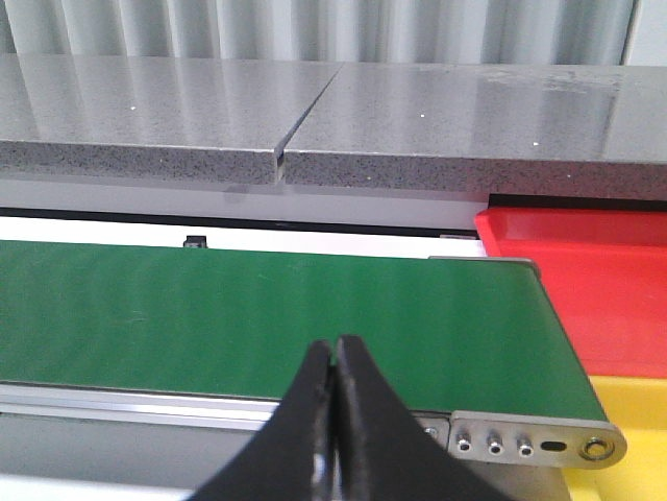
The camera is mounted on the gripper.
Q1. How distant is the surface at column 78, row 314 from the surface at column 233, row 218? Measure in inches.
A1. The Euclidean distance from the surface at column 233, row 218 to the surface at column 78, row 314 measures 11 inches.

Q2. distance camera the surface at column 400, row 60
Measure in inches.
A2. The distance between the lens and the surface at column 400, row 60 is 41 inches.

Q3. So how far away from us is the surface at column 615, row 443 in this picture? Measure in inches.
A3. The distance between the lens and the surface at column 615, row 443 is 10 inches.

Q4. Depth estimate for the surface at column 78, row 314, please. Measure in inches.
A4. From the lens, the surface at column 78, row 314 is about 13 inches away.

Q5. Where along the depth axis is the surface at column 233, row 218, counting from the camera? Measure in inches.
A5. Looking through the camera, the surface at column 233, row 218 is about 23 inches away.

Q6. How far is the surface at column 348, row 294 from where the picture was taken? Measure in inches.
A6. The picture puts the surface at column 348, row 294 at a depth of 13 inches.

